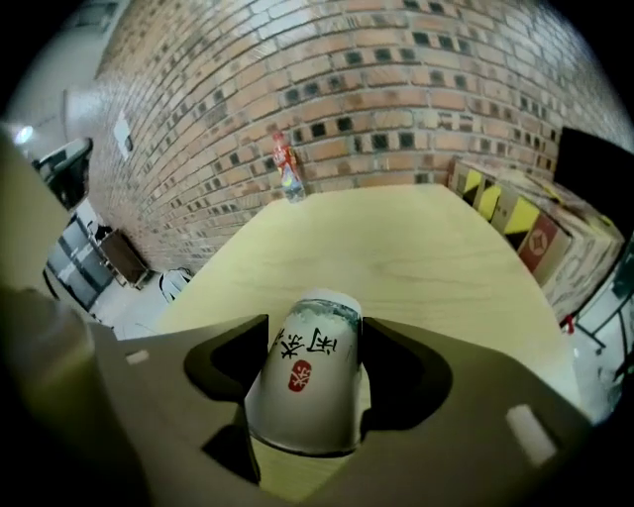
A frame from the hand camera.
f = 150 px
### How far off is the bench @ (436, 249) from the point at (363, 244)?
around 10.8 centimetres

### Say whether the point at (178, 228) sits closer to the lens than the point at (360, 290) does. True or false?
false

### how far apart the point at (438, 321) and the point at (178, 228)
around 125.2 centimetres

### In this picture, how far from the camera is the bench @ (436, 249)?
around 17.8 centimetres

### Depth reading at the point at (228, 244)?
around 33.3 centimetres

### Estimate depth: the point at (220, 243).
around 76.6 centimetres

